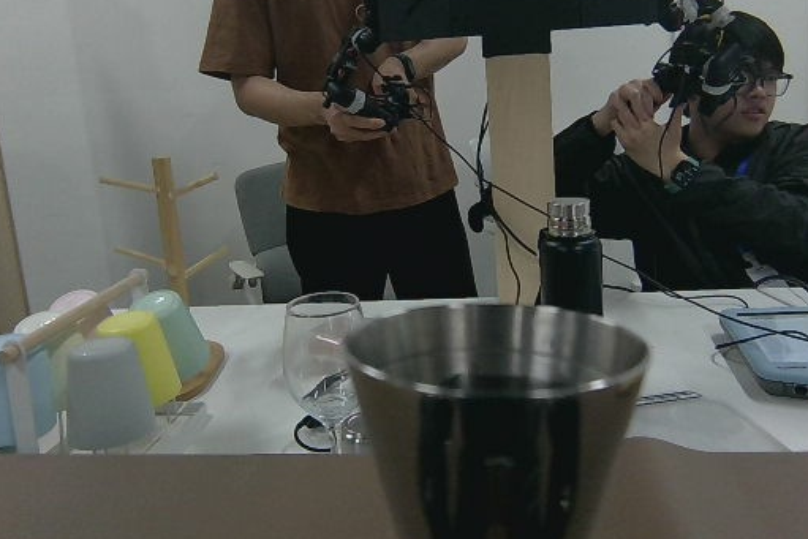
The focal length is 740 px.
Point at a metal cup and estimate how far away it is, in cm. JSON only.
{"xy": [495, 405], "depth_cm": 14.3}
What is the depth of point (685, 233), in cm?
141.7
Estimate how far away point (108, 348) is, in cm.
64.3
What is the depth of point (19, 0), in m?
2.454
